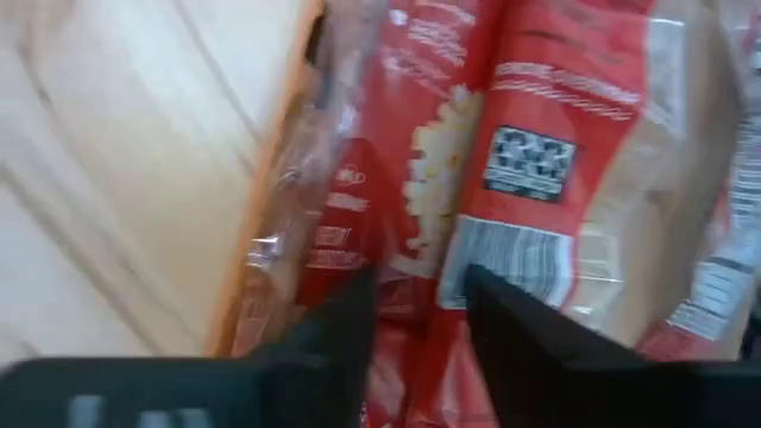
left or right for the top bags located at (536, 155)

right

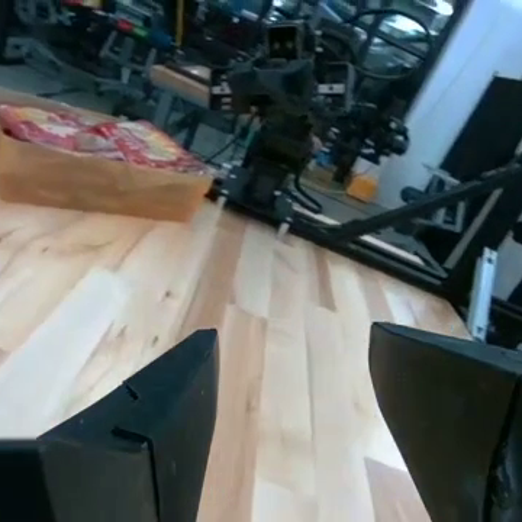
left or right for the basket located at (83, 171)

left

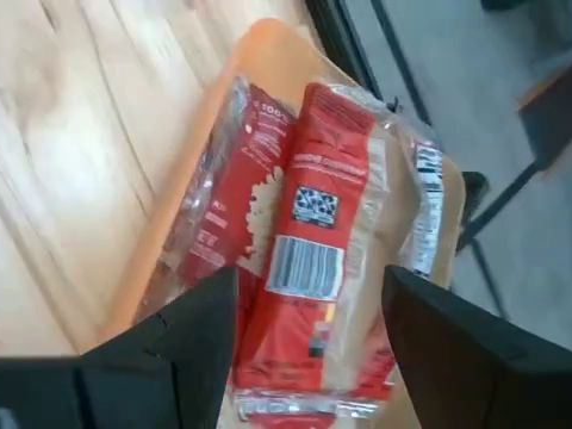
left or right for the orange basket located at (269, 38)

left

